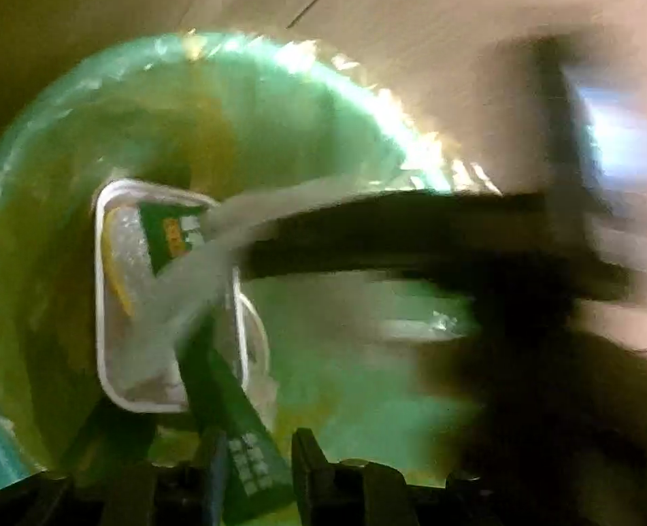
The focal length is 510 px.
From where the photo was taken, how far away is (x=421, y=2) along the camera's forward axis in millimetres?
250

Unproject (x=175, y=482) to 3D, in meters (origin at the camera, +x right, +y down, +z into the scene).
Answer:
(-0.029, 0.044, 0.091)

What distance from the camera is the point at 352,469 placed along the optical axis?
10.0 centimetres

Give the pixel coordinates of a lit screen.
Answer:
(622,142)

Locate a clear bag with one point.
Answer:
(37, 305)

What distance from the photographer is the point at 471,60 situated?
0.882 feet

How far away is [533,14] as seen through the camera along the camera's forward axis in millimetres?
229

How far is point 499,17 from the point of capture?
239mm

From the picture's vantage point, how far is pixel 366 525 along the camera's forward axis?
7.6 cm

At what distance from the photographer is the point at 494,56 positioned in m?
0.26

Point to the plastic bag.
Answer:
(228,251)

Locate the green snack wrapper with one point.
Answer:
(248, 462)

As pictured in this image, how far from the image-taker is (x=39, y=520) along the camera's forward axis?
64mm

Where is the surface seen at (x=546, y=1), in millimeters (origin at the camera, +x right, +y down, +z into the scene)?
(119, -137, 220)

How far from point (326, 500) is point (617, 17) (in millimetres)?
258

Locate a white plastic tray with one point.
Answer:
(119, 346)
